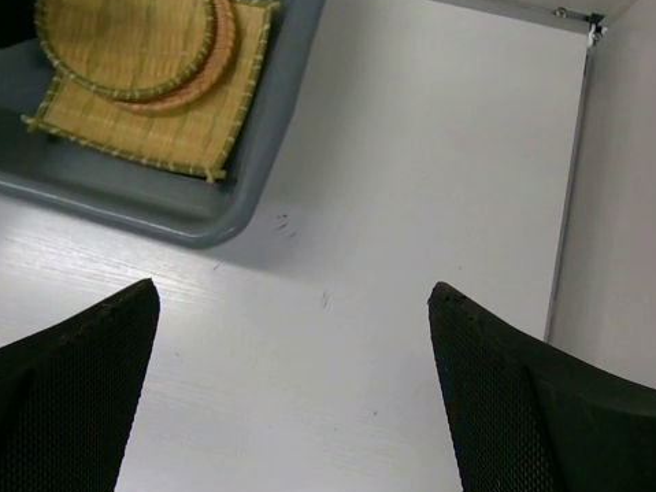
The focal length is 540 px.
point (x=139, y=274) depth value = 55.4 cm.
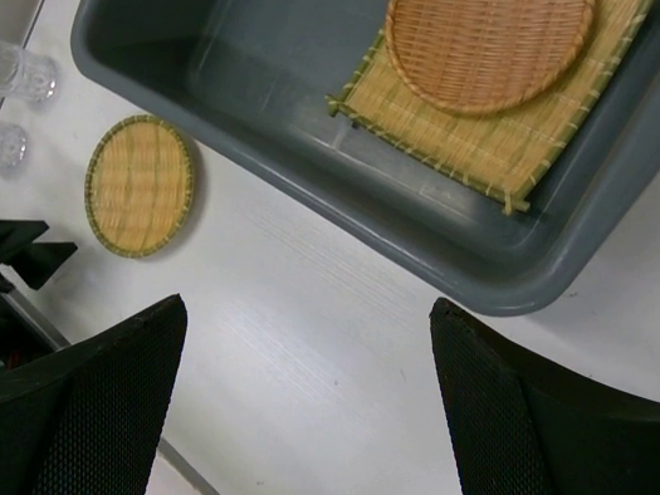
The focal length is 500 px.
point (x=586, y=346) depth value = 42.0 cm.
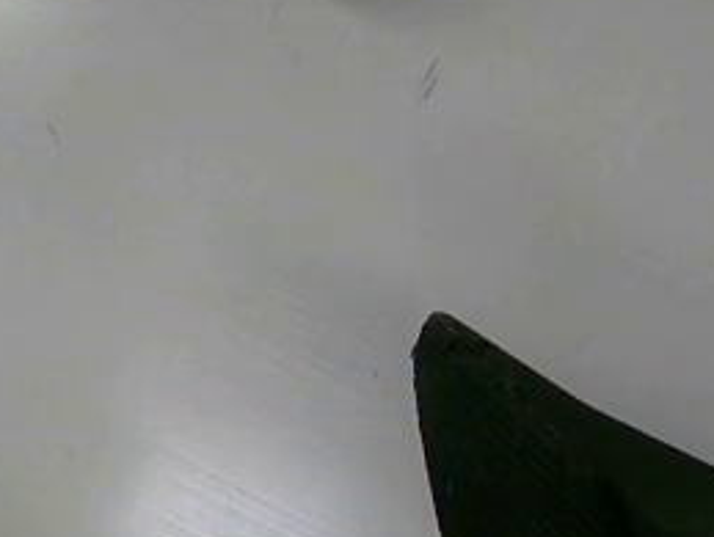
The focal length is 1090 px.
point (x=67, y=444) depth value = 47.3 cm.
